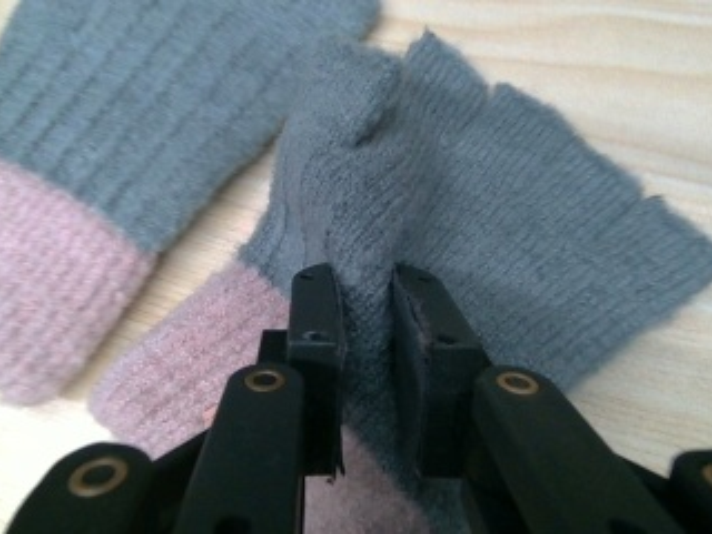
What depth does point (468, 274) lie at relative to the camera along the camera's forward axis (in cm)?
9.7

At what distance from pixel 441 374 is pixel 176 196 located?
90 millimetres

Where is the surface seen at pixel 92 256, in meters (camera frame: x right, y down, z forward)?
(-0.069, -0.003, 0.121)

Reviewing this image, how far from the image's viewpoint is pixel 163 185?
12.8cm

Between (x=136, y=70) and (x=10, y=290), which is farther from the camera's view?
(x=136, y=70)

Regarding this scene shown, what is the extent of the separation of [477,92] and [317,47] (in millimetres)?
52

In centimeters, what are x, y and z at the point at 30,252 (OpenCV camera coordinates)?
(-8.7, -0.4, 12.1)

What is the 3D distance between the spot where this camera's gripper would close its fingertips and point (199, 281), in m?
0.048

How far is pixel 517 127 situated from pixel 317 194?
1.78 inches

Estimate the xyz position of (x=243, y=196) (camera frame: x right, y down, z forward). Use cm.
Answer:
(-3.3, -2.0, 13.9)

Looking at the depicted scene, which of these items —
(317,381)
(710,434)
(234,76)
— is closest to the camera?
(317,381)

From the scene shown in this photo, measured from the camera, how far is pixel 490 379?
6.6cm

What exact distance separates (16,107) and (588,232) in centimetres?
15.8

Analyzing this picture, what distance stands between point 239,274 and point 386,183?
0.036 m

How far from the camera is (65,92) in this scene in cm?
13.8

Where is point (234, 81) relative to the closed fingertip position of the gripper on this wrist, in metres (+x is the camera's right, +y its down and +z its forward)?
(-0.034, -0.060, 0.025)

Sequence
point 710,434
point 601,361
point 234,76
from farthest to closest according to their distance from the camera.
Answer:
1. point 234,76
2. point 710,434
3. point 601,361

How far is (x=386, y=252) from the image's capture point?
9.3 centimetres

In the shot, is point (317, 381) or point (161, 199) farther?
point (161, 199)

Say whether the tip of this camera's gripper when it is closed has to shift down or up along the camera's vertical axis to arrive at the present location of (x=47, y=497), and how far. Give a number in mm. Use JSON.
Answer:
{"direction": "down", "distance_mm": 17}

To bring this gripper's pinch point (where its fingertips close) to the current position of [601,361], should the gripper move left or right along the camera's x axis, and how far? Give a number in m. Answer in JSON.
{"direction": "right", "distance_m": 0.048}

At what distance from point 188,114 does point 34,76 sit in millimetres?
54

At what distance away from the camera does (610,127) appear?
0.136 m

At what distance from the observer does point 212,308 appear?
0.319 ft

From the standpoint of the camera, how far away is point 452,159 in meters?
0.104

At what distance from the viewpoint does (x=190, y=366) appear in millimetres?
94
